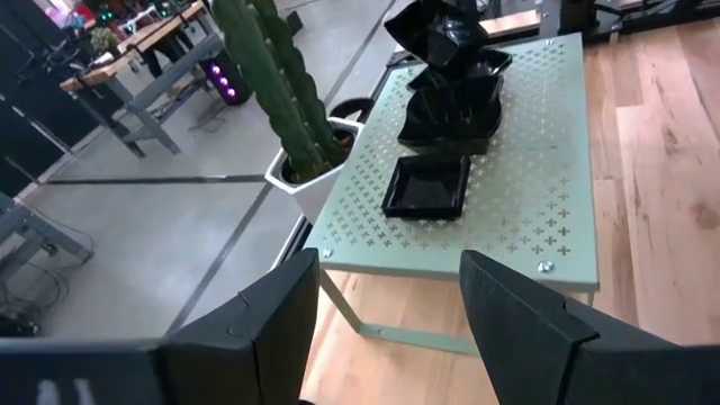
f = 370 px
**Question:** Give a pixel on a square black plate, and its distance along the optical axis in feet.
**Answer:** (428, 186), 1.0ft

**Question:** Say the depth of the point at (35, 257). (in feet)
**Answer:** 9.5ft

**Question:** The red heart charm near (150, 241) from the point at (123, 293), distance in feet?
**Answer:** Not found

**Question:** Is the point at (210, 188) in excess of 20ft from the lens? Reply YES or NO.
**Answer:** NO

